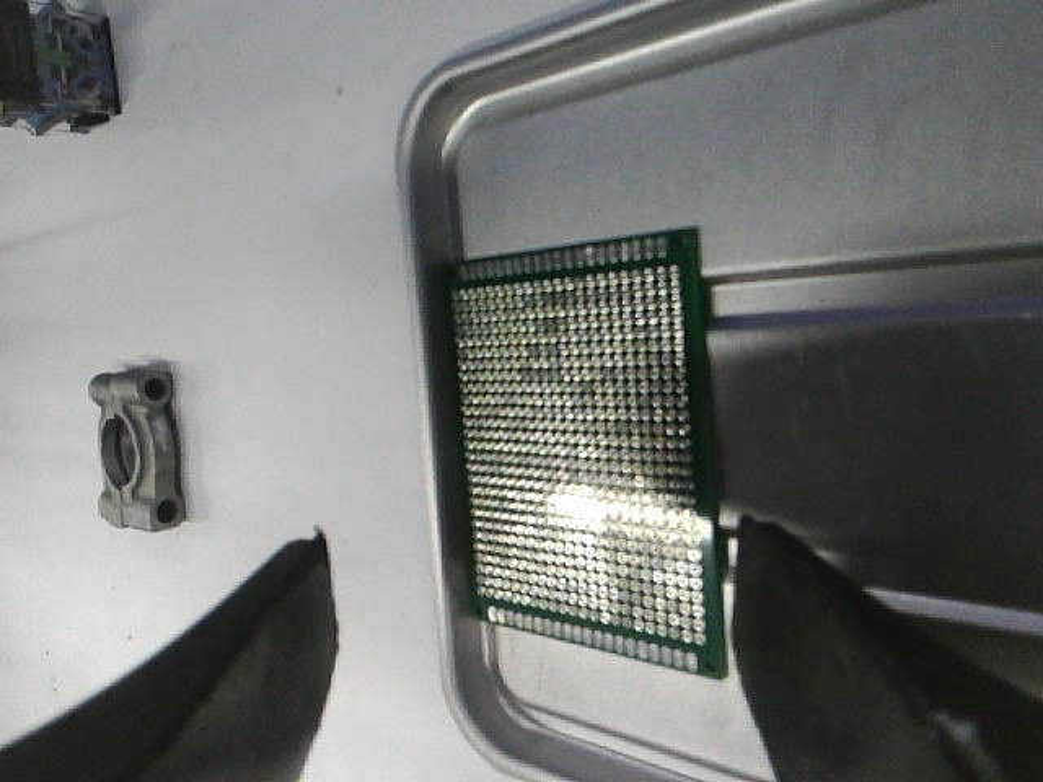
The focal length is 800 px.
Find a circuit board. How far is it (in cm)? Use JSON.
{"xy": [589, 456], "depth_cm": 15.5}
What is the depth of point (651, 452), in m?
0.145
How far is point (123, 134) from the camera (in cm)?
26.6
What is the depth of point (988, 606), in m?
0.114
